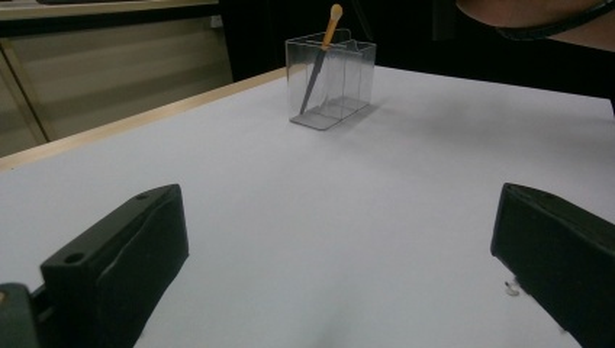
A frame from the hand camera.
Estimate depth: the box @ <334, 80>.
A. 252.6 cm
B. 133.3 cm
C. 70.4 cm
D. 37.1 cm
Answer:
D.
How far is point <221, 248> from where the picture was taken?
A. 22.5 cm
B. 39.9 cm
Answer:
A.
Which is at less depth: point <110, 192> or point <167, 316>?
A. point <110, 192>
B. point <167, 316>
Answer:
B.
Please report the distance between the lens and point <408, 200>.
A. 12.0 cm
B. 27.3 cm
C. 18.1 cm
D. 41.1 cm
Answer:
B.
